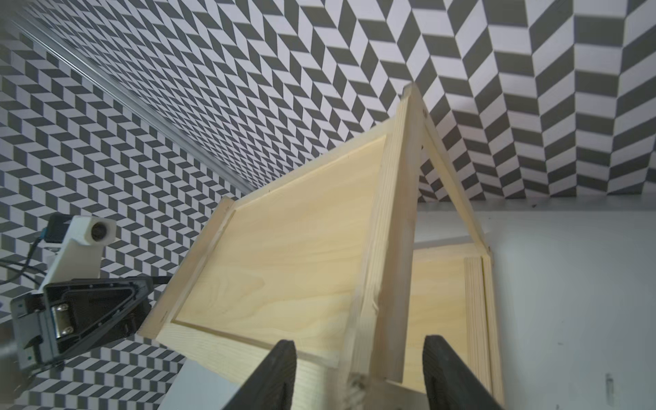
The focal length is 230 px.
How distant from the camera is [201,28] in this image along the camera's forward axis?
12.73 inches

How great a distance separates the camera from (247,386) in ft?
0.208

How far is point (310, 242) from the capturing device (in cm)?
17.2

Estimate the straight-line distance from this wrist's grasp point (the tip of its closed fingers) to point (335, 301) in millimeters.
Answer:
29

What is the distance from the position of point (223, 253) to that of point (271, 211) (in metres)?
0.077

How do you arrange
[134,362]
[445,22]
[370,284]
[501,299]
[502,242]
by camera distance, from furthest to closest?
[134,362] > [502,242] > [501,299] > [445,22] > [370,284]

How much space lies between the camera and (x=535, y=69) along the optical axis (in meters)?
0.202

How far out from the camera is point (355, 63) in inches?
10.61

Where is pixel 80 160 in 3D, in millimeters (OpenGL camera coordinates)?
(-626, 119, -548)

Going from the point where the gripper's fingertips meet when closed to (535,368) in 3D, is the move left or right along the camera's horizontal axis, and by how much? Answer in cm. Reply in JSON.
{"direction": "right", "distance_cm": 18.1}

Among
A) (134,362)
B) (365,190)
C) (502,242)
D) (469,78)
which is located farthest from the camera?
(134,362)

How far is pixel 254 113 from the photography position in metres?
0.437

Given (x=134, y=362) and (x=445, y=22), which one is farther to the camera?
(x=134, y=362)

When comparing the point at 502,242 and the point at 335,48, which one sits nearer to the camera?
the point at 335,48

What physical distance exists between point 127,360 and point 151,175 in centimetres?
47.2

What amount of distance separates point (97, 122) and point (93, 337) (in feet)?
1.958

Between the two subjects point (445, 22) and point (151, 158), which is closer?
point (445, 22)

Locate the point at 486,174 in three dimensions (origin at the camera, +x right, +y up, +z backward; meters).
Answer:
(0.200, 0.050, -0.318)

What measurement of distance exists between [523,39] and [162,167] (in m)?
0.818

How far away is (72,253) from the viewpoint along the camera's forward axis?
0.253 metres

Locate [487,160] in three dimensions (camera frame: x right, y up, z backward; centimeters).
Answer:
(19.0, 6.4, -30.0)

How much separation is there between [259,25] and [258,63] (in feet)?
0.179

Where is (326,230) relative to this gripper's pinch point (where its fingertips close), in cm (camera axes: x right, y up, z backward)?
(-1.2, 3.9, -7.2)

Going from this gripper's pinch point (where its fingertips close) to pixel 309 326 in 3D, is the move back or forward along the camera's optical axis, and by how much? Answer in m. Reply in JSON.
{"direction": "forward", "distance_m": 0.031}

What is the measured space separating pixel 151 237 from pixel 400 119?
76.9cm

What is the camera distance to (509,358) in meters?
0.229

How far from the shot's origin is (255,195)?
0.952 ft
